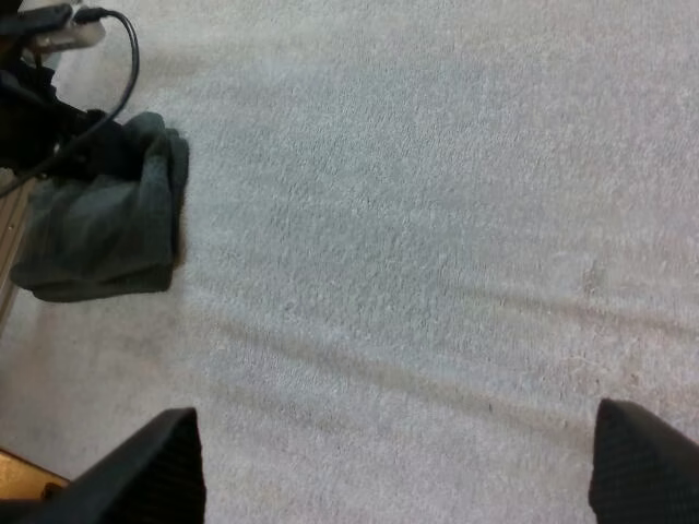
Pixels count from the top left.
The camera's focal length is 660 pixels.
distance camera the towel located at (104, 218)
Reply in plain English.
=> Its depth is about 570 millimetres.
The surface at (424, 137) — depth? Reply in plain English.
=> Somewhere near 481 millimetres.
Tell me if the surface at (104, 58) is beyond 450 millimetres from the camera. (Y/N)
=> Y
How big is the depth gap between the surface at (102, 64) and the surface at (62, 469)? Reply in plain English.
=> It's 130 millimetres farther away.
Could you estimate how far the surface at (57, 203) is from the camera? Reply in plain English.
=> It's 602 millimetres away.
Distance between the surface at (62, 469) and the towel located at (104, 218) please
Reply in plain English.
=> Roughly 210 millimetres.
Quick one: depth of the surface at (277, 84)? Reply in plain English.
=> I'd say 561 millimetres.
